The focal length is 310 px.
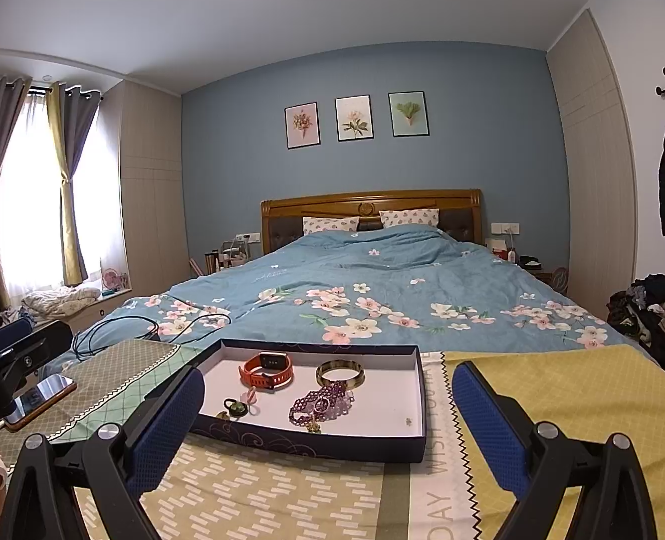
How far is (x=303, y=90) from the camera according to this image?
2374 mm

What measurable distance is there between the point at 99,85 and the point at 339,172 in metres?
2.411

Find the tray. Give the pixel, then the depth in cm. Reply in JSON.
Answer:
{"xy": [319, 443], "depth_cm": 23.3}

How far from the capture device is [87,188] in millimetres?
1979

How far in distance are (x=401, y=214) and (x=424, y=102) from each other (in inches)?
39.31

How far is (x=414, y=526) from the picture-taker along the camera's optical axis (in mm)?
154

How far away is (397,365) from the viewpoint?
0.392m

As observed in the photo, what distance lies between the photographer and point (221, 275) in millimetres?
1518

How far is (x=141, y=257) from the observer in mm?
2317

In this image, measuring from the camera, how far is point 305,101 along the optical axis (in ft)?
7.832

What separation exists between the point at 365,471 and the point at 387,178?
2.350 m

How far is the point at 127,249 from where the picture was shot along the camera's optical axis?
2170 millimetres

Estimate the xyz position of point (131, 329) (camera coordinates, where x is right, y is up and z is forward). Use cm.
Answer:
(-63.3, -18.3, 80.6)

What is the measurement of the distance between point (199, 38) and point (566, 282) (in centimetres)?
358.4

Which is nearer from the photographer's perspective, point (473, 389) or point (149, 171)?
point (473, 389)

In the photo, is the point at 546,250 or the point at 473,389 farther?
the point at 546,250

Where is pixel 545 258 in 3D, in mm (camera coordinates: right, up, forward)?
(1781, 119, 2124)

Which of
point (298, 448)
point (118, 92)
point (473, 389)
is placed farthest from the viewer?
point (118, 92)
